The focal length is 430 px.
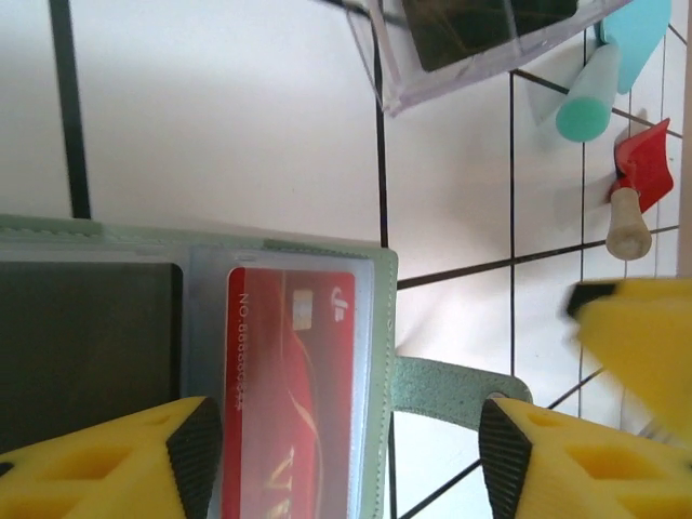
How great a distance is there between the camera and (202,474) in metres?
0.085

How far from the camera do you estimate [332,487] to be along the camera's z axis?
14.0cm

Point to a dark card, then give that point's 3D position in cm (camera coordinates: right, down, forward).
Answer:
[87, 335], at (-5.6, 1.6, 9.3)

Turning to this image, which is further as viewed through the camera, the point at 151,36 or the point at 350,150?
the point at 350,150

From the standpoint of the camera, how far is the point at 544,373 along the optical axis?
0.266m

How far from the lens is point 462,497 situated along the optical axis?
0.211 meters

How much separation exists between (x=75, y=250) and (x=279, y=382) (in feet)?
0.202

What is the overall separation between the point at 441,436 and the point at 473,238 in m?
0.093

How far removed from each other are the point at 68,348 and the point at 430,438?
0.498ft

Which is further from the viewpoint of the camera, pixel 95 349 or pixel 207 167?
pixel 207 167

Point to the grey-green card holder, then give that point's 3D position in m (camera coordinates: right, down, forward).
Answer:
(384, 324), at (0.015, 0.023, 0.159)

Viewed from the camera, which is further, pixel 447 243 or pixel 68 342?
pixel 447 243

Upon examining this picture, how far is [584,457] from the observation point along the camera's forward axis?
7.0 cm

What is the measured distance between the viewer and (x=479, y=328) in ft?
0.697

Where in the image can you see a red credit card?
(290, 378)

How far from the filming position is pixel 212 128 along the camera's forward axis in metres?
0.116

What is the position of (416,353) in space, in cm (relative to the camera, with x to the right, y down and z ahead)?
(3.1, 3.8, 18.0)

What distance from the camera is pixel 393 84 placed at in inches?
6.37

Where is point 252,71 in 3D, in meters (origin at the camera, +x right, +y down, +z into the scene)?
(-0.026, -0.055, 0.123)
